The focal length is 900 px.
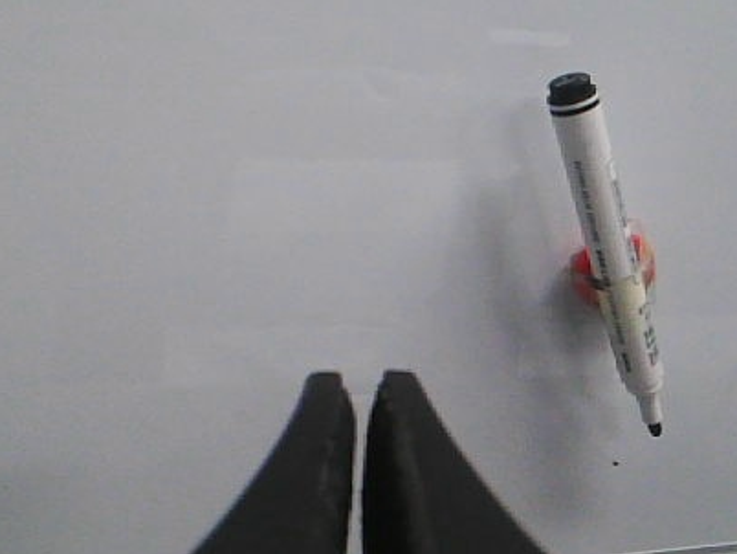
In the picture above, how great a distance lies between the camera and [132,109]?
260 mm

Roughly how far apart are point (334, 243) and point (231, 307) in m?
0.04

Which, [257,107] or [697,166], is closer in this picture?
[257,107]

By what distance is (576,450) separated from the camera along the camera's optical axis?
0.34 m

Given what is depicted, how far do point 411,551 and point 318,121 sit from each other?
8.26 inches

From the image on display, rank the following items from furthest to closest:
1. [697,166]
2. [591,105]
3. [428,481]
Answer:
[697,166]
[591,105]
[428,481]

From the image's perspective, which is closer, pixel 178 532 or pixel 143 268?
pixel 143 268

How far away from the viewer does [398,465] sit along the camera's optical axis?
0.297ft

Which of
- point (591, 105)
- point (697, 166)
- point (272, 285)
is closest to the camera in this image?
point (591, 105)

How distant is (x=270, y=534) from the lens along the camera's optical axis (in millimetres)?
79

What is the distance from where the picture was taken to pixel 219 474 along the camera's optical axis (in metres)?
0.31

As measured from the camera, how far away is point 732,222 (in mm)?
324

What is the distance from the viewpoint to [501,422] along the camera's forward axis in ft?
1.09

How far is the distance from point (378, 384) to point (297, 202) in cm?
17.9

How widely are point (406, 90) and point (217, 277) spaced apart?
3.28 inches

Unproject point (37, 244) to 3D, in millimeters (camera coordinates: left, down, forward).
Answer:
(98, -10, 268)

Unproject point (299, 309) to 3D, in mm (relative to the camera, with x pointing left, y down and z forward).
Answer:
(22, 10, 296)

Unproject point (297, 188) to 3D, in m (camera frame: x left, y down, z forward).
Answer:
(0.022, -0.028, 0.281)

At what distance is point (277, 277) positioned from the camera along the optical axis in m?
0.29

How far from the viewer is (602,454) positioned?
1.140 ft

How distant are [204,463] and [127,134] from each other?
114mm

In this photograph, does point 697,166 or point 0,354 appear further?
point 697,166

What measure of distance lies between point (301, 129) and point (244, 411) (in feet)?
0.32
